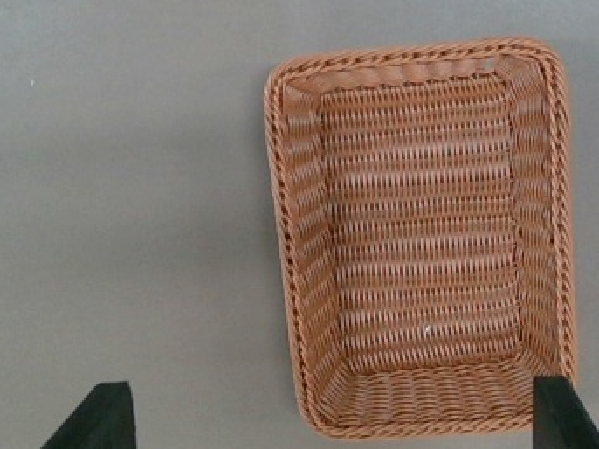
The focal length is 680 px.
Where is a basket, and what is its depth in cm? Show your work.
Position in the image: (419, 184)
Edges: (411, 48), (437, 431)
Size in the image = sqrt((437 - 411)**2 + (431 - 48)**2) = 384 px
Real size ~ 33.5 cm
Depth = focal length * real size / size in the image = 680 * 33.5 / 384 = 59.3 cm
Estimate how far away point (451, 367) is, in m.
0.64
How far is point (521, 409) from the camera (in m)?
0.59
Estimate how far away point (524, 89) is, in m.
0.57
